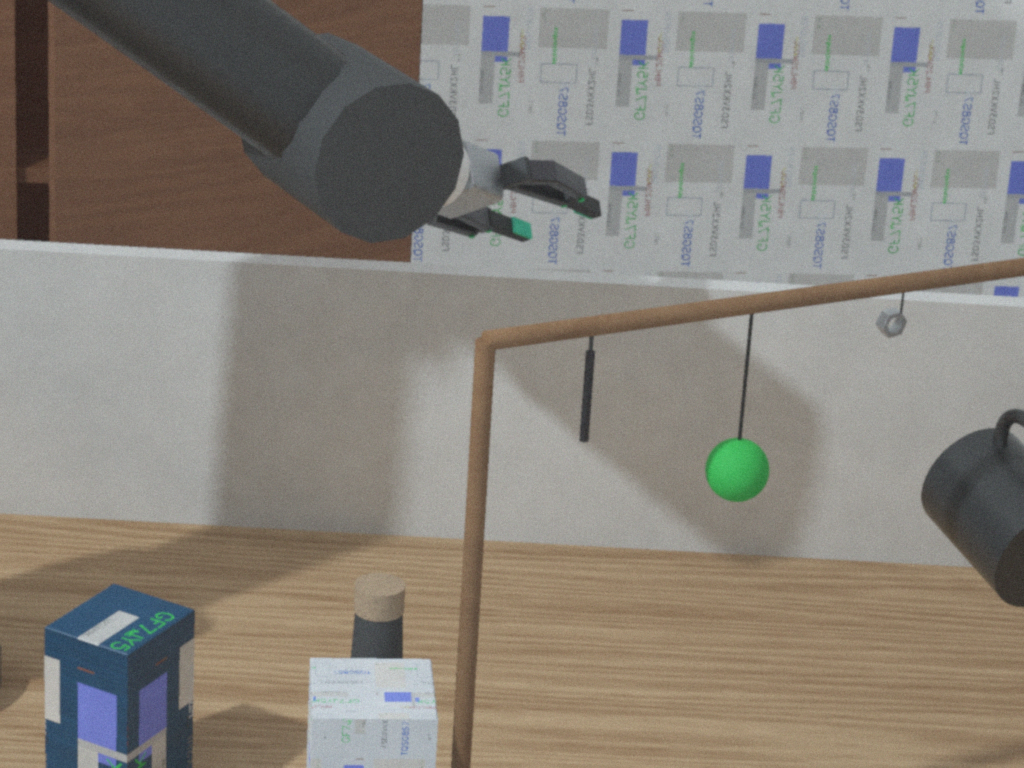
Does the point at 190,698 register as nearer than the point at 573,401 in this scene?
Yes

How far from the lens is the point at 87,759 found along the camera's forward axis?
1878mm

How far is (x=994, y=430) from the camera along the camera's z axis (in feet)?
6.267

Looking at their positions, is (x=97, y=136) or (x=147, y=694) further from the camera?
(x=97, y=136)

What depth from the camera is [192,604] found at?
2.171 metres

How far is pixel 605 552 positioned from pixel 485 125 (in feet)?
6.689

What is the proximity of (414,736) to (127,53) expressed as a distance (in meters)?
0.514

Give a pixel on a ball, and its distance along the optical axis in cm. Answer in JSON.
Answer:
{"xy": [737, 469], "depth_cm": 176.9}

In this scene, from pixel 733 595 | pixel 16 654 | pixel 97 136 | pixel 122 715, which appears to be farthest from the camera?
pixel 97 136

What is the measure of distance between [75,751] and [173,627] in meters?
0.104

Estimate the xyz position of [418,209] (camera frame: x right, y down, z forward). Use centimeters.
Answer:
(-6.2, -11.6, 191.5)

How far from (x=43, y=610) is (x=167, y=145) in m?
0.621

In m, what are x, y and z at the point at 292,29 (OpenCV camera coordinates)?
(-0.143, -0.231, 1.886)

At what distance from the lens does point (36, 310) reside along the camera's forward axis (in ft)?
7.298

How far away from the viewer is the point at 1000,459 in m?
1.900

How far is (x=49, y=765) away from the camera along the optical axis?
1897 mm

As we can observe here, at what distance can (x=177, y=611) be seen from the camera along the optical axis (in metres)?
1.888

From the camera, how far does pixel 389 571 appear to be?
2.239 m
